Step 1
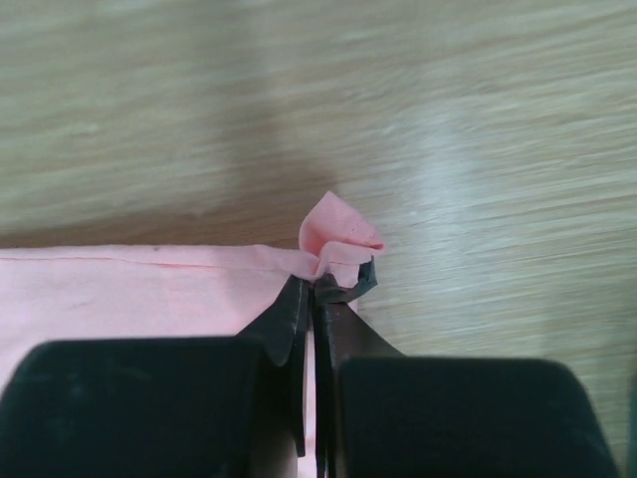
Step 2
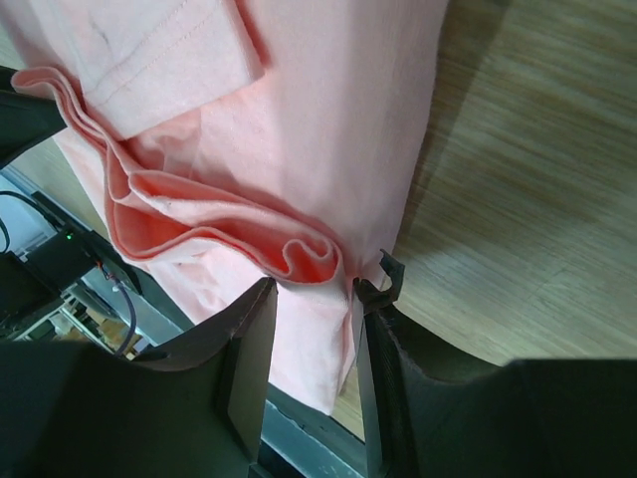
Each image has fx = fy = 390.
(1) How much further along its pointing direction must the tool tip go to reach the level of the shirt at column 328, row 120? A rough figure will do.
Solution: That'd be 13 mm.
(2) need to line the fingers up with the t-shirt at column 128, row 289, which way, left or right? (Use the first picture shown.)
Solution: Should be left.
